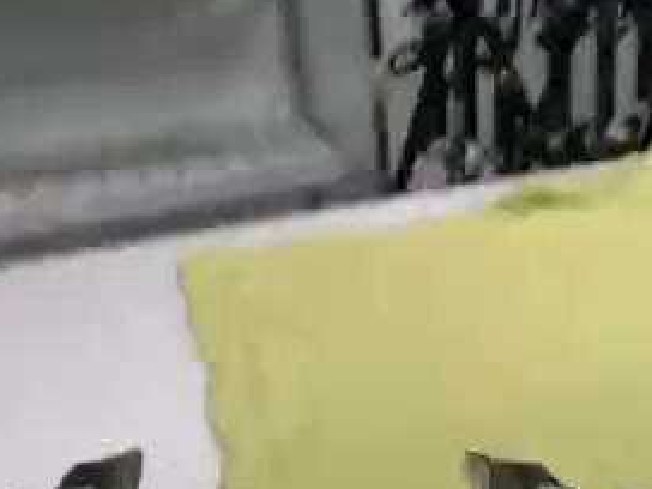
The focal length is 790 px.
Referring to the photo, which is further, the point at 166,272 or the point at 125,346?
the point at 166,272

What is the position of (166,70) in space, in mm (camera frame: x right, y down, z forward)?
(-287, -310, 1409)

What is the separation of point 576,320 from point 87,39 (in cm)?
115.9

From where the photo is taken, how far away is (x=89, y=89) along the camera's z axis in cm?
138.7

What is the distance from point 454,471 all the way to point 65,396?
20.2 cm

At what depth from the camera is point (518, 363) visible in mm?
388

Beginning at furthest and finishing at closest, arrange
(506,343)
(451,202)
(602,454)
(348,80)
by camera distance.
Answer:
1. (348,80)
2. (451,202)
3. (506,343)
4. (602,454)

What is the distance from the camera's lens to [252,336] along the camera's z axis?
1.426ft

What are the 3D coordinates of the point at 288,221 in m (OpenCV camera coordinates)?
(-0.030, -0.017, 0.613)

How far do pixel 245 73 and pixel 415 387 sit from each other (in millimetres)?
1146

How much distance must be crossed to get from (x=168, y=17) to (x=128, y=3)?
74 millimetres

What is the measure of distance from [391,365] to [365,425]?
0.05 meters

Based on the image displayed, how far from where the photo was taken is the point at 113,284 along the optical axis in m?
0.53

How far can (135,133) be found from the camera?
1286mm

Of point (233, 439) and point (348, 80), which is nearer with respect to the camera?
point (233, 439)

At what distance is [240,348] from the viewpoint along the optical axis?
1.391 ft

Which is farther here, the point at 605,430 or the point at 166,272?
the point at 166,272

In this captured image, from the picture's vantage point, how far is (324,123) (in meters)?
1.25

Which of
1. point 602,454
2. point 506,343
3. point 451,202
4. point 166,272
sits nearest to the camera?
point 602,454

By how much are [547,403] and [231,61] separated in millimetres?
1181

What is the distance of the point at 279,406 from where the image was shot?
367mm

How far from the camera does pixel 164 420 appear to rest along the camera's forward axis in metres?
0.37

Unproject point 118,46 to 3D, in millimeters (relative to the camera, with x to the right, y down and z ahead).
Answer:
(-366, -347, 1378)
